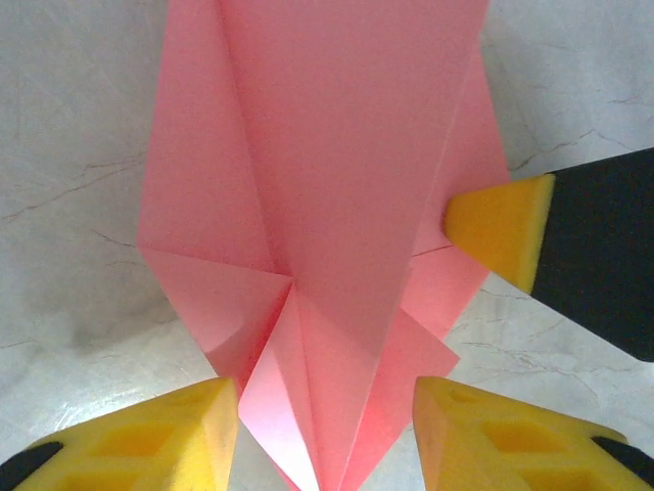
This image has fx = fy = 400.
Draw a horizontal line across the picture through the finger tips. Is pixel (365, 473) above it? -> No.
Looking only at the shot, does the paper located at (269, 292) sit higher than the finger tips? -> Yes.
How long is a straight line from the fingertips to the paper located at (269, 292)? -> Approx. 0.04m.
